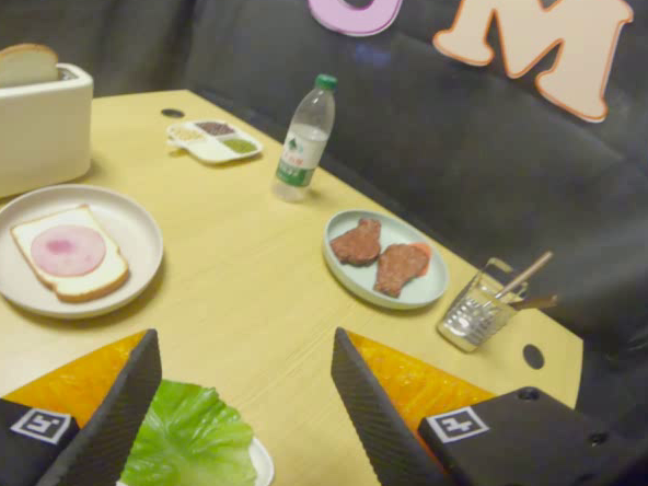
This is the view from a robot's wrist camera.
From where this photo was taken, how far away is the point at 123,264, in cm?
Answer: 32.7 centimeters.
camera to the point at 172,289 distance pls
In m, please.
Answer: 0.362 meters.
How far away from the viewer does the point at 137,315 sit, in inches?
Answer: 12.5 inches.
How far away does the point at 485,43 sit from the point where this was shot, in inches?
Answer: 20.7 inches.
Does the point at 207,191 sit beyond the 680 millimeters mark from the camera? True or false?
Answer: False.
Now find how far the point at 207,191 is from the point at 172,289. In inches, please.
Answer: 8.8 inches.
